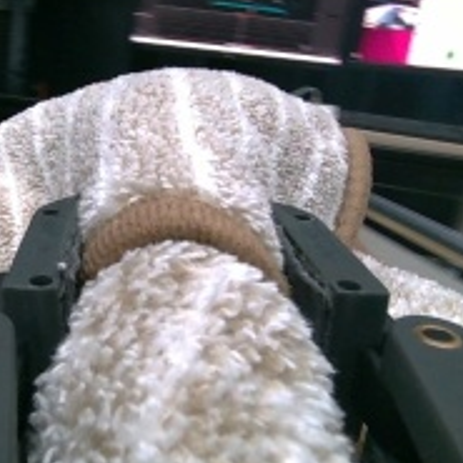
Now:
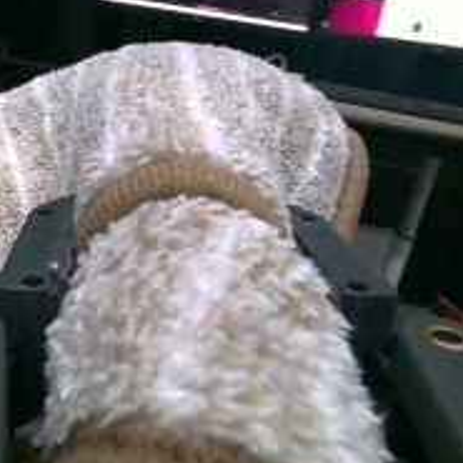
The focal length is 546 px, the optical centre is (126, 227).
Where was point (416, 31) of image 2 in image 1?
[449, 58]
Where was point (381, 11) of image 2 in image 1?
[411, 40]
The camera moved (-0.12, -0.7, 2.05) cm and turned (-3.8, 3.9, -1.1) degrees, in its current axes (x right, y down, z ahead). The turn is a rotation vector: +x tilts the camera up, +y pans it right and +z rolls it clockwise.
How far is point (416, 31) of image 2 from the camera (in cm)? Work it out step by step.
In image 1: (449, 58)
Lens distortion: small
With the camera's turn undone = (449, 58) rotated by (3.8, -3.9, 1.1) degrees = (411, 30)
Disparity in x = 411 - 416 = -5 px, too small to triangulate
Estimated depth ~ 134.2 cm
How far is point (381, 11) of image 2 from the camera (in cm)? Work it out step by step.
In image 1: (411, 40)
Lens distortion: small
With the camera's turn undone = (411, 40) rotated by (3.8, -3.9, 1.1) degrees = (375, 11)
Disparity in x = 375 - 381 = -6 px, too small to triangulate
Estimated depth ~ 135.7 cm
